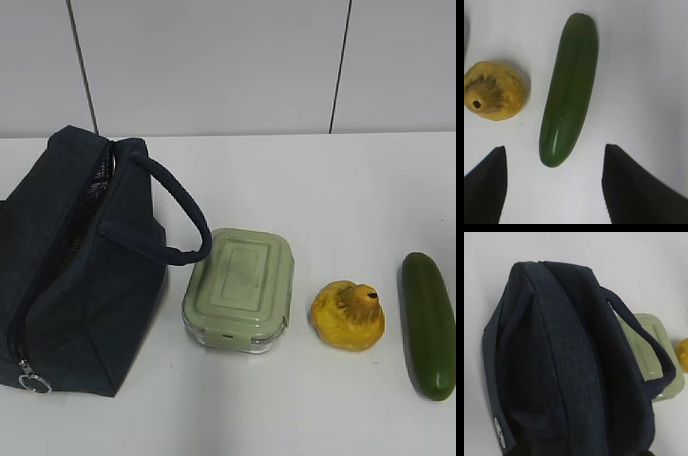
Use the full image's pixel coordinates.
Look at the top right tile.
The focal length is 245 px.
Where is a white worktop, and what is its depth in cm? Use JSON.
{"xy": [660, 75], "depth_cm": 28.2}
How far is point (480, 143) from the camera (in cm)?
32.4
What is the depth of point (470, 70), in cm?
27.4
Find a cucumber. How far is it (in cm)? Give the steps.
Location: (568, 89)
Opposite edges: (553, 167), (587, 15)
Span in pixels = √((587 − 553)² + (167 − 15)²) = 156 px
Physical span ≈ 17.3 cm
Distance from the camera = focal length × physical span ÷ span in pixels = 245 × 17.3 ÷ 156 = 27.2 cm
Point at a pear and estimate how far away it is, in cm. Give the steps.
Location: (494, 90)
Opposite edges: (489, 119), (499, 61)
Span in pixels = √((499 − 489)² + (119 − 61)²) = 59 px
Physical span ≈ 6.6 cm
Distance from the camera = focal length × physical span ÷ span in pixels = 245 × 6.6 ÷ 59 = 27.4 cm
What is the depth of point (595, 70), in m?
0.275
